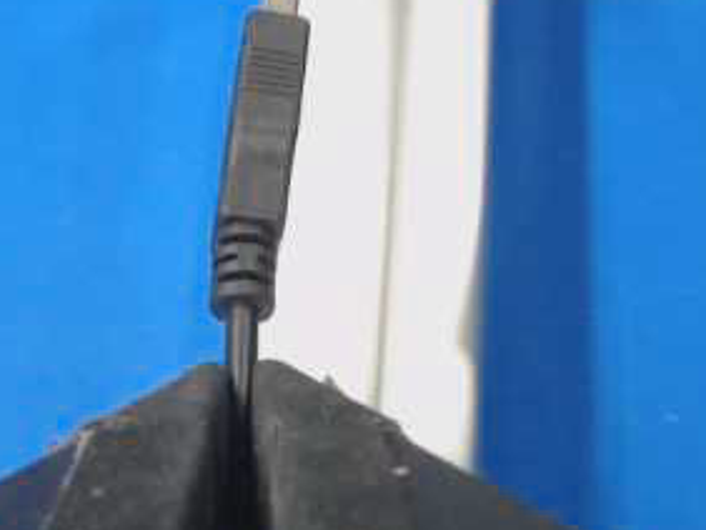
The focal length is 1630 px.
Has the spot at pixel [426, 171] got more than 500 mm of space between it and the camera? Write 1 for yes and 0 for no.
0

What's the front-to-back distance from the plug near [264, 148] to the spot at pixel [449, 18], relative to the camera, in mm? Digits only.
95

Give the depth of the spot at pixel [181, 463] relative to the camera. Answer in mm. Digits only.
120

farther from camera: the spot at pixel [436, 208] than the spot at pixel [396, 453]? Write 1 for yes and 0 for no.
1

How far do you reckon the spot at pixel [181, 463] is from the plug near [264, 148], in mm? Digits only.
38

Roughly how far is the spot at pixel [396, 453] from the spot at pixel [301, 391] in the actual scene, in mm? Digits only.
18

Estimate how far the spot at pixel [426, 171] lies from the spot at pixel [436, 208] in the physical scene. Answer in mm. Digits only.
6

